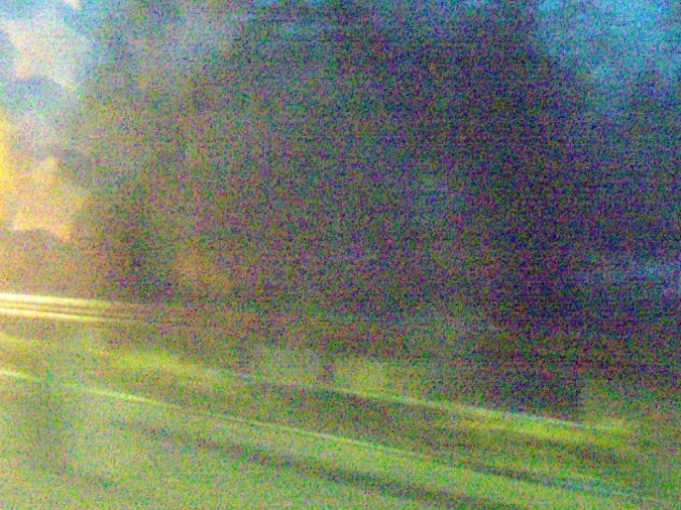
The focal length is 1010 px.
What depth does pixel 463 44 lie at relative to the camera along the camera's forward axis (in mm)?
38150

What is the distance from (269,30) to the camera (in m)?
38.5

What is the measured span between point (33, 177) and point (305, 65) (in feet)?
73.2

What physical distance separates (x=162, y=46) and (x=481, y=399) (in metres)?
24.8

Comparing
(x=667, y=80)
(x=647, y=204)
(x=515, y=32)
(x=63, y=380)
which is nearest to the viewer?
(x=63, y=380)

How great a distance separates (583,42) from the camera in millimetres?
74608

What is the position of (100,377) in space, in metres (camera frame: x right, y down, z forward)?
(-2.45, 1.25, 11.22)

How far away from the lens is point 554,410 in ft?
151

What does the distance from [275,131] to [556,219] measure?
2912 centimetres

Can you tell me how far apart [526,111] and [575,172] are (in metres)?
15.2

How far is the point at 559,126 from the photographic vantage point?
195 feet

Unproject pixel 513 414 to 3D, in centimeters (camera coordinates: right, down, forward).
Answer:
(720, 645, 4125)

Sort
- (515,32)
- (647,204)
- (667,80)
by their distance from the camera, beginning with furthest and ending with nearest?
(647,204) → (515,32) → (667,80)

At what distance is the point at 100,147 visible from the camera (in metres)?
61.0

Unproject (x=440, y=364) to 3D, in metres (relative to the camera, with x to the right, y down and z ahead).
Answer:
(0.79, 0.82, 7.73)

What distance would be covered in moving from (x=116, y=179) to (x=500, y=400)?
2324 centimetres

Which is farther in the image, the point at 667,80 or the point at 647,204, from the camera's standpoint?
the point at 647,204

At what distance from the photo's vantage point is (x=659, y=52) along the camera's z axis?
37517 millimetres

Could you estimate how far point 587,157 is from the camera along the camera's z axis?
69.1 metres

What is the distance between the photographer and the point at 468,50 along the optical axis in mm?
40994

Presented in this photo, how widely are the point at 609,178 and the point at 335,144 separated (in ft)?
108
